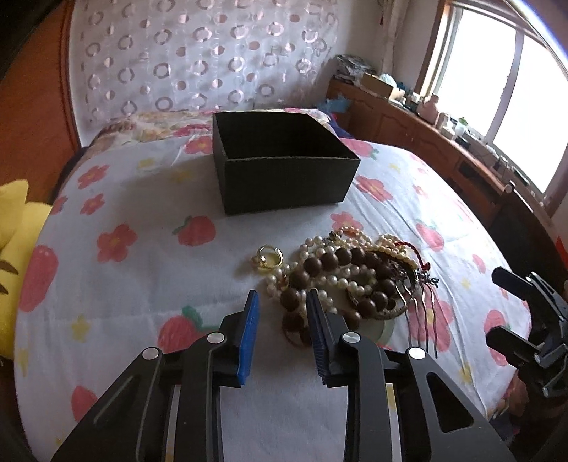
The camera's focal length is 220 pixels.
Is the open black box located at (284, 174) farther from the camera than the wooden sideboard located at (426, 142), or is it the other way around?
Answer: wooden sideboard
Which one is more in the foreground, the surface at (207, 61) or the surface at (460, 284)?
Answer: surface at (460, 284)
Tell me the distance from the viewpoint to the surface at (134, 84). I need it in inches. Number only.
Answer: 43.9
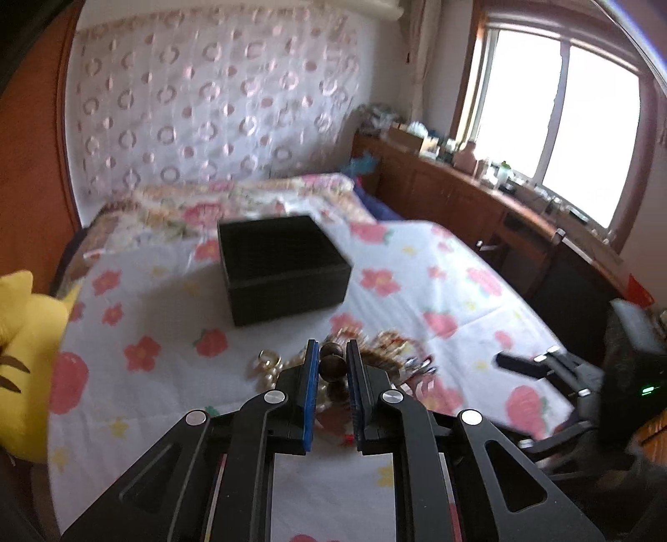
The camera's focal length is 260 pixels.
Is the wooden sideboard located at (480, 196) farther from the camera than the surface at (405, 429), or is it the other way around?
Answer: wooden sideboard located at (480, 196)
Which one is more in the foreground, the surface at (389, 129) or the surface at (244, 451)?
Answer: surface at (244, 451)
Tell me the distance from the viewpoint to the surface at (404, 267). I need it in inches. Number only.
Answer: 15.1
